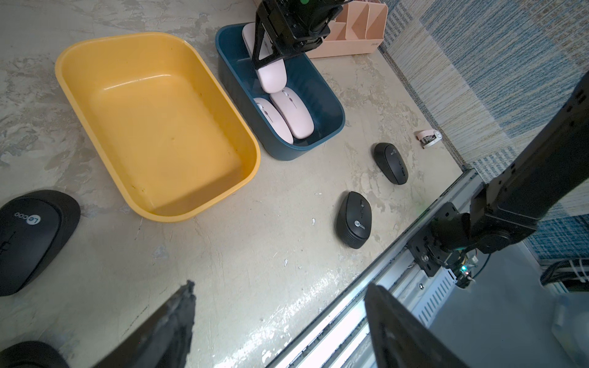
fingertip-to-yellow bin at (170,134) displacement (millimeters; positive means right and down and forward) ... [-170, -5, 237]
remaining TCP advance to the matte black oval mouse at (354,216) (millimeters) ... 223
the matte black oval mouse at (354,216) left/right of gripper ... right
